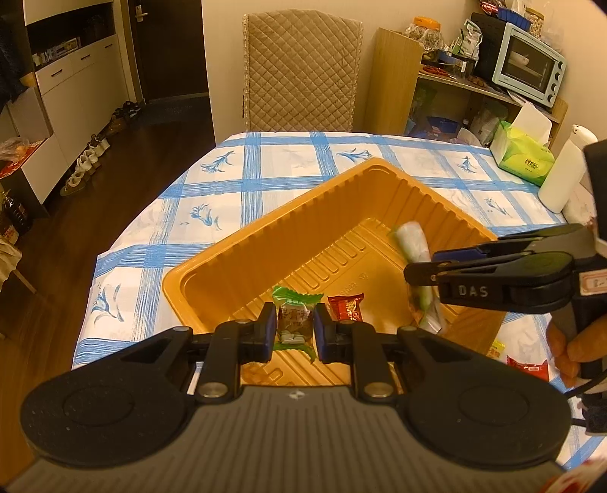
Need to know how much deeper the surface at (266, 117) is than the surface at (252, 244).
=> Roughly 0.771 metres.
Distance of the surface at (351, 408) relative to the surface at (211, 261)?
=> Roughly 0.182 metres.
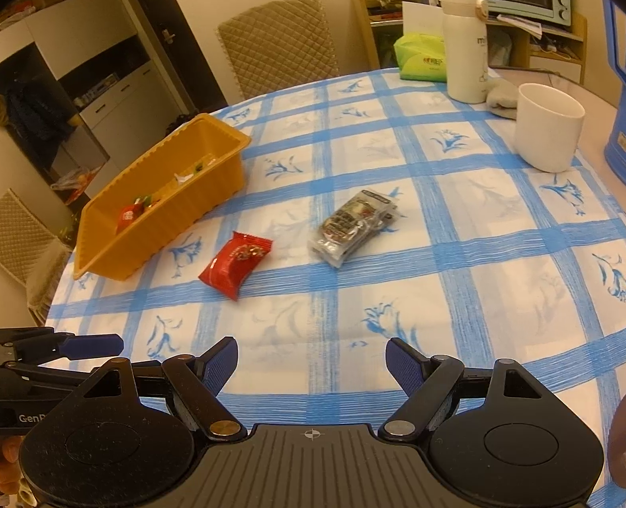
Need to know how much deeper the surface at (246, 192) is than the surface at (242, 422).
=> Roughly 0.171 metres.
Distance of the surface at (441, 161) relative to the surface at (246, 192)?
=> Roughly 0.239 metres.
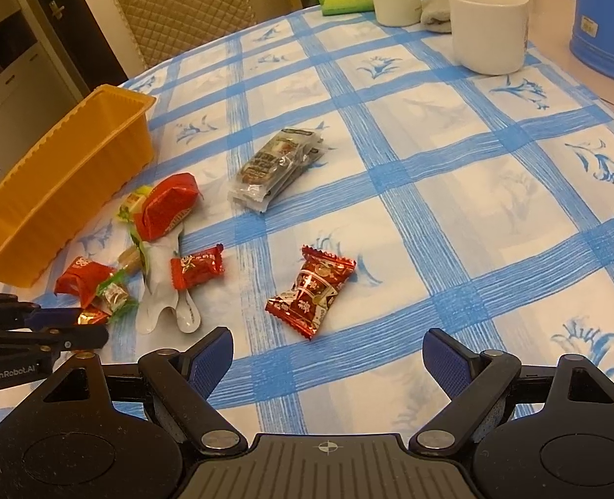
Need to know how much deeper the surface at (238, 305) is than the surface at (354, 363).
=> Roughly 0.043 metres.
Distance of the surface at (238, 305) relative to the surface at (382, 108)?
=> Roughly 0.217 metres.
